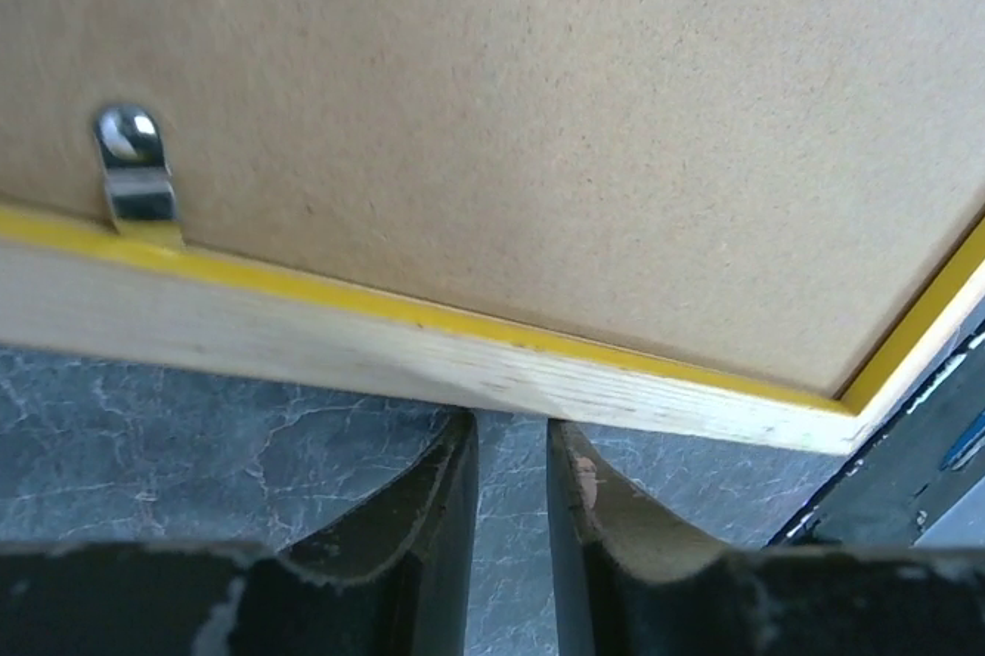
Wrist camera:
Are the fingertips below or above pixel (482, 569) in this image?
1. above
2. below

1.

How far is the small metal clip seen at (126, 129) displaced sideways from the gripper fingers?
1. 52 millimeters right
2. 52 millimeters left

2.

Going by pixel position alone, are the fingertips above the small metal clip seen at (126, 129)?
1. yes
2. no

2.

